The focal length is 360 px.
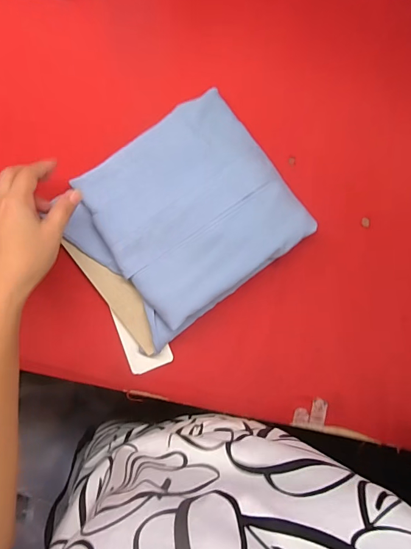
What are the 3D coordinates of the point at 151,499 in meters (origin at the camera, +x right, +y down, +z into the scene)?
(-0.033, 0.138, 0.226)

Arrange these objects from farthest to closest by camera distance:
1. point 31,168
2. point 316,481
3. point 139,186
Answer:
point 139,186 > point 31,168 > point 316,481

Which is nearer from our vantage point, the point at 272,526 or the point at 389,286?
the point at 272,526

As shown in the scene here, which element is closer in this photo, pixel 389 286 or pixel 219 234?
pixel 219 234

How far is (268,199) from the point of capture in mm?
397

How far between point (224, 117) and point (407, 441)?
1.447 ft

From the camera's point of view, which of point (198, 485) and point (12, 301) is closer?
point (198, 485)

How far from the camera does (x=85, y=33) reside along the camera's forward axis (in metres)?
0.425

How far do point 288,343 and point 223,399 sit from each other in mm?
104

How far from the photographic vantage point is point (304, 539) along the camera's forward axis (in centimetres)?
21.3

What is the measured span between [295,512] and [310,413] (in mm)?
228

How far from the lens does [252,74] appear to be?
469 mm

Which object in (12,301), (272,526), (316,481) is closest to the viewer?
(272,526)

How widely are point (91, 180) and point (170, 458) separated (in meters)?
0.286

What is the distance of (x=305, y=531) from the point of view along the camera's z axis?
216mm

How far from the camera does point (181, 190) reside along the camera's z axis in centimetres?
39.2

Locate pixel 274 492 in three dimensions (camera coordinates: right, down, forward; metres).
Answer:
(0.045, 0.142, 0.242)

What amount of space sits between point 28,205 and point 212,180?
18.7 centimetres

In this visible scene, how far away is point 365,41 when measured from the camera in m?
0.480

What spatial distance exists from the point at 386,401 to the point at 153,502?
0.348m

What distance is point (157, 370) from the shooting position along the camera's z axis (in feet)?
1.374

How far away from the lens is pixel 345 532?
21.1 centimetres

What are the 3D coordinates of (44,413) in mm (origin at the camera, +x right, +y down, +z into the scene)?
(-424, 363, 954)
